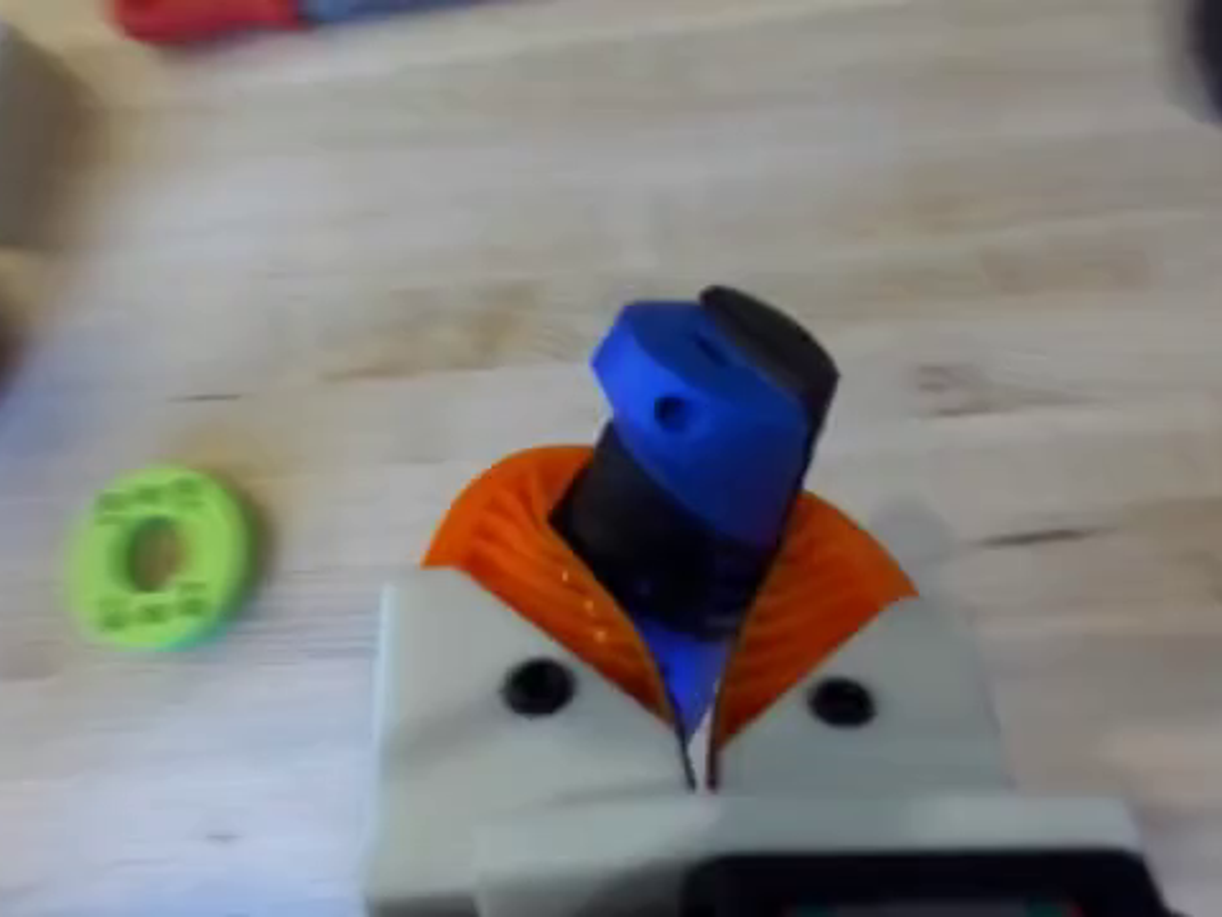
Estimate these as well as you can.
Q1. Before I do anything, I need to know how wide the lime-green round disc located at (x=133, y=620) is.
A1. A grasp on the lime-green round disc located at (x=133, y=620) requires a jaw opening of about 8.8 centimetres.

Q2. What's the distance from my viewpoint to the lime-green round disc located at (x=133, y=620)?
A2. The lime-green round disc located at (x=133, y=620) appears at a camera distance of 43.0 centimetres.

